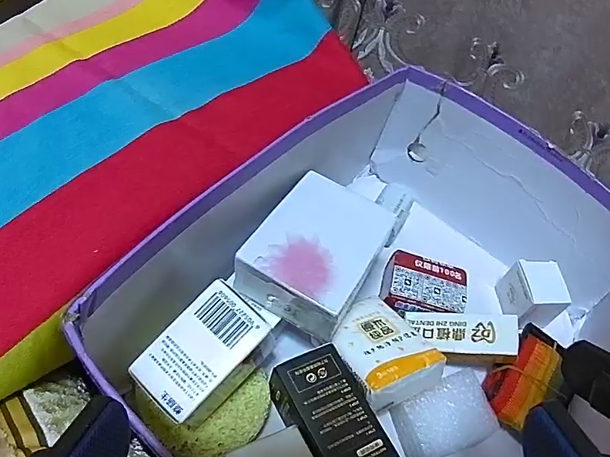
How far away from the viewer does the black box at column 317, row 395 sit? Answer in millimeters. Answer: ~255 millimeters
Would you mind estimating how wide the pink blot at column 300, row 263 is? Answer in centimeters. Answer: ~3.8 centimeters
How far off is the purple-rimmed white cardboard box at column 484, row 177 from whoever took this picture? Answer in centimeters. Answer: ~37.0 centimeters
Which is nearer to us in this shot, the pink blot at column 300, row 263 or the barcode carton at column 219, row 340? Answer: the barcode carton
